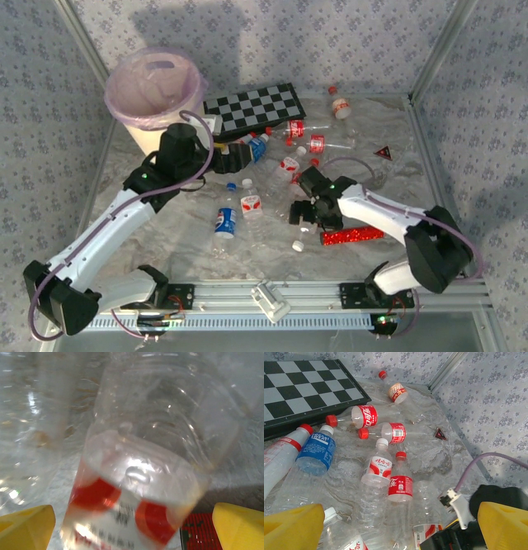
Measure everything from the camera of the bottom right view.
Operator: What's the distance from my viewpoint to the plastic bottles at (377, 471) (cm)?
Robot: 35.8
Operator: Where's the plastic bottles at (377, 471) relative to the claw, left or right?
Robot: left
